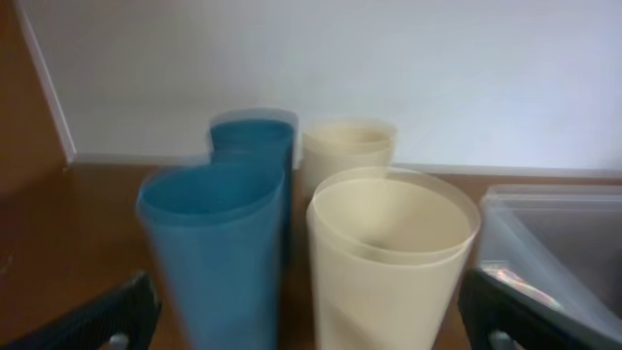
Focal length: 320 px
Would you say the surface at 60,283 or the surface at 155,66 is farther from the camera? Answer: The surface at 155,66.
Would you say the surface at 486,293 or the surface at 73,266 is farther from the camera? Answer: The surface at 73,266.
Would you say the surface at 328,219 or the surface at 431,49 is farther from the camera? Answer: The surface at 431,49.
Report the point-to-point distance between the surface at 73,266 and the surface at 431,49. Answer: About 612 mm.
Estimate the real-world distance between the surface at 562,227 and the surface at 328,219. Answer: About 300 mm.
